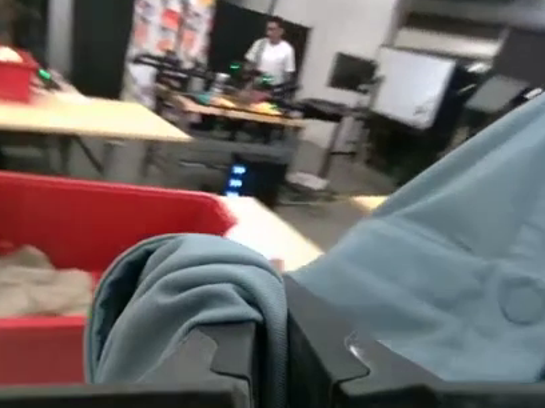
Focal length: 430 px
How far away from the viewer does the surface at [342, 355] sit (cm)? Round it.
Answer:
7 cm.
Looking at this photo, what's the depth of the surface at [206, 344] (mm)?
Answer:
68 mm.
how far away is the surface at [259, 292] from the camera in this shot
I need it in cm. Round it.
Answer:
8 cm.
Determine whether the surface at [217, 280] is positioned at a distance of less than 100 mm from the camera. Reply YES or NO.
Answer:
YES.
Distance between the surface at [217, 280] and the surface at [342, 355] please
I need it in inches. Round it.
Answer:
1 in.
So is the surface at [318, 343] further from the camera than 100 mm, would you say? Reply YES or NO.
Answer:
NO.
